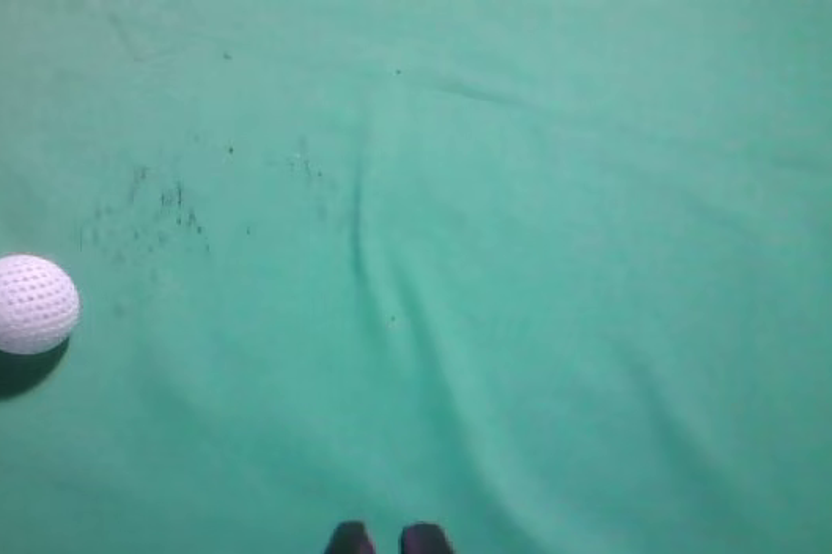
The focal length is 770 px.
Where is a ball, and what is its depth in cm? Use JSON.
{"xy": [25, 304], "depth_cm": 29.6}
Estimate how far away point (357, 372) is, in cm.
33.6
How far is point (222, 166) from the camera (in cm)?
36.5
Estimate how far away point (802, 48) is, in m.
0.408
